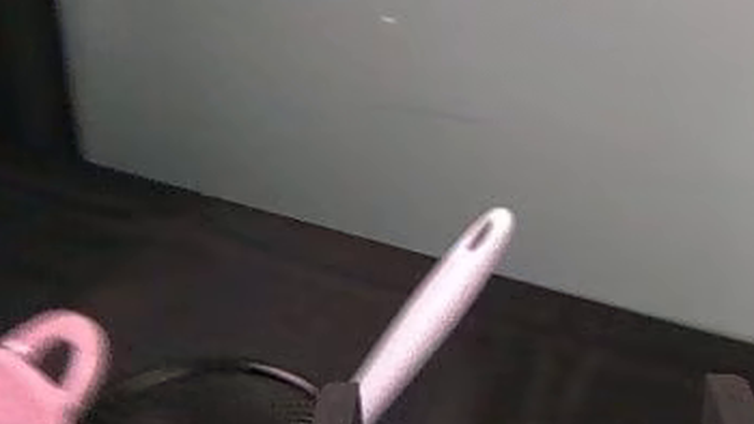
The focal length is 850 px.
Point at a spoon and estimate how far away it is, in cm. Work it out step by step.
Position in the image: (431, 308)
Endpoints: (409, 299), (452, 332)
Span in pixels = √((452 - 409)² + (332 - 299)²) = 54 px
Actual span ≈ 1.6 cm
Depth = focal length × actual span / span in pixels = 850 × 1.6 / 54 = 25.2 cm
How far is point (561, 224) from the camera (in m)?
0.84
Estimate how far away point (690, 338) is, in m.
0.46
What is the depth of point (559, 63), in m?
0.77
